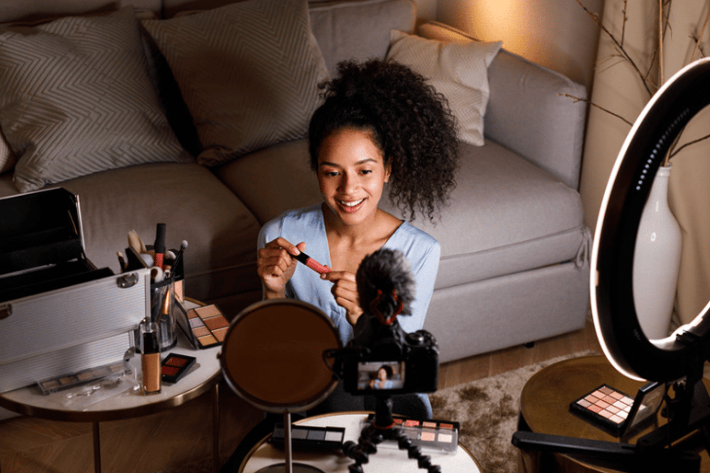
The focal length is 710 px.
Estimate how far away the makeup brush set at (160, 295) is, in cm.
130.7
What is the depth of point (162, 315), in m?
1.322
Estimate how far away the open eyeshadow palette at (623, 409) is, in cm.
123.1
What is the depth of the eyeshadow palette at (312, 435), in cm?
109.5
